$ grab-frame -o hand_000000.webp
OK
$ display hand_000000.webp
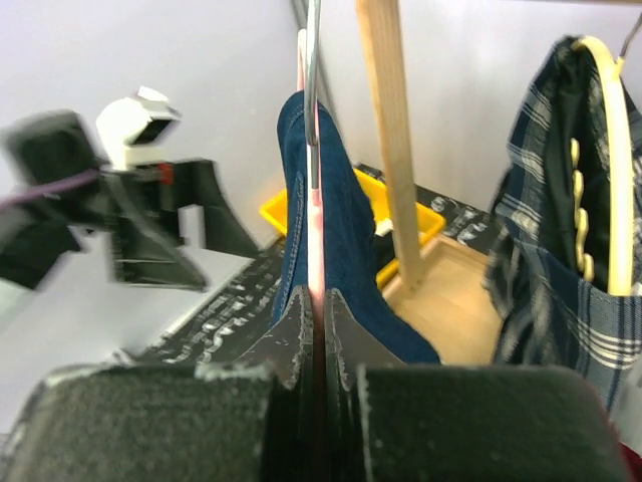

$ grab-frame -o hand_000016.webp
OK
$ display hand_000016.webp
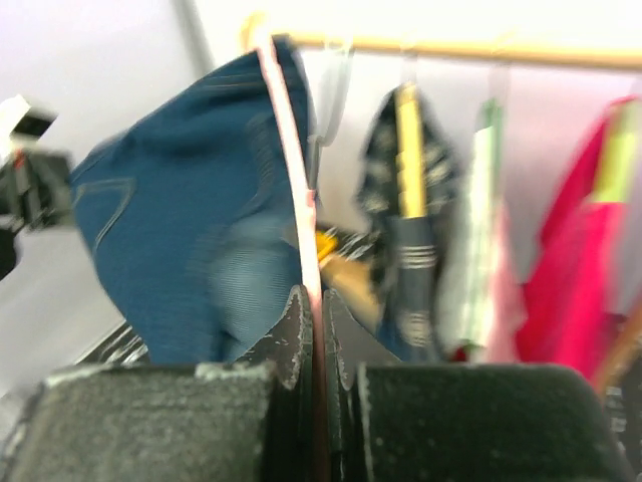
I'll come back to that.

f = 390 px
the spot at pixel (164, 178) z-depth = 31.2 cm
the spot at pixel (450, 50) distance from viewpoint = 37.7 cm
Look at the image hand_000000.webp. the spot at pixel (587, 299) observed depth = 23.7 cm
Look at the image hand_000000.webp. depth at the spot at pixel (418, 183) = 96.9 cm
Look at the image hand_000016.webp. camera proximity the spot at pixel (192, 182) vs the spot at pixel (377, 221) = the spot at pixel (192, 182)
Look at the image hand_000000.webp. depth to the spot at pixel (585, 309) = 24.1 cm
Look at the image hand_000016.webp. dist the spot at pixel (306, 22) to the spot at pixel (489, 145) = 42.9 cm
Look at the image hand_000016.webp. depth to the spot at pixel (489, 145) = 56.2 cm
